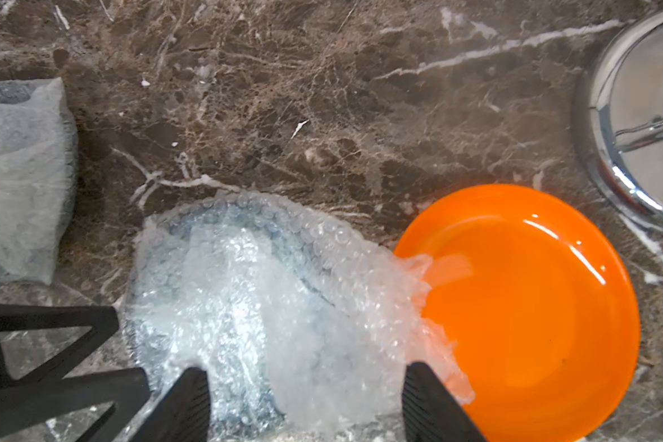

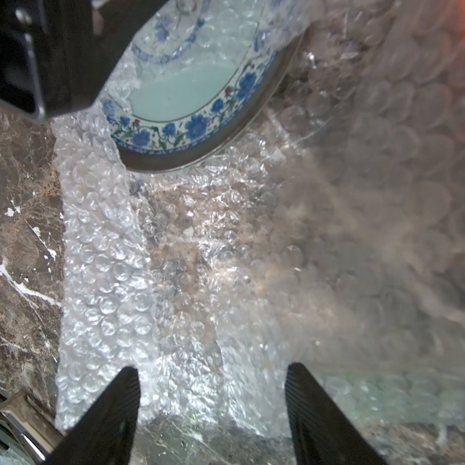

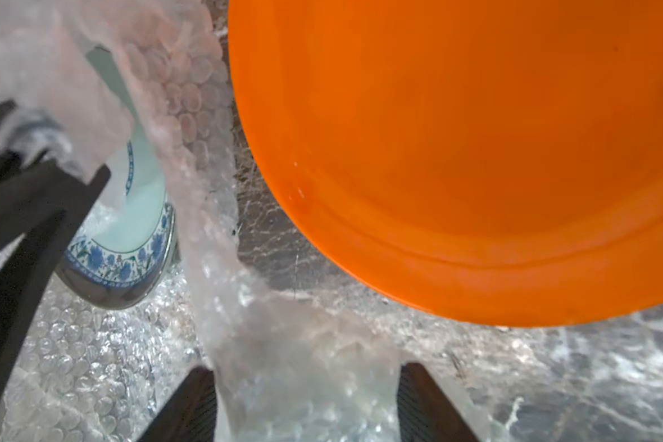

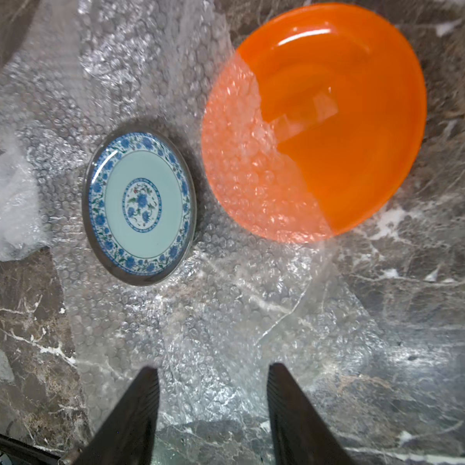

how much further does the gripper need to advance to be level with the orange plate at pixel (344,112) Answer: about 13.3 centimeters
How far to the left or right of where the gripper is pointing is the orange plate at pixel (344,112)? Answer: 9.0 centimeters to the right
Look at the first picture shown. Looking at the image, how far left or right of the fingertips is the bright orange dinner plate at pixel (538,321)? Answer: 15.4 centimeters to the right
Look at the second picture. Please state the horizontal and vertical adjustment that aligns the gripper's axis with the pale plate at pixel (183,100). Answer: 1.5 centimeters to the left and 8.4 centimeters up
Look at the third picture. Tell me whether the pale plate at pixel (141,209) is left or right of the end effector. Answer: left
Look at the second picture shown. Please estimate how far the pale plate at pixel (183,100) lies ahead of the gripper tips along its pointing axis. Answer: about 8.3 centimeters
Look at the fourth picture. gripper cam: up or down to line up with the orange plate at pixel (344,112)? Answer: up
